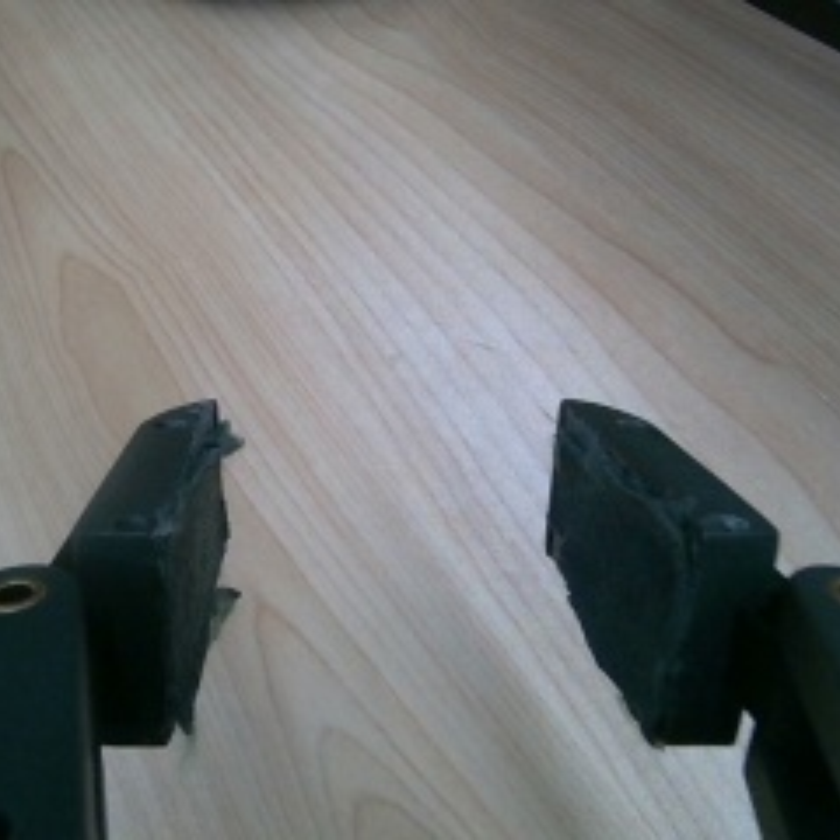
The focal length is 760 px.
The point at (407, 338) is 0.0 cm above the table.
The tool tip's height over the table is 6.5 cm.
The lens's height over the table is 16.9 cm.
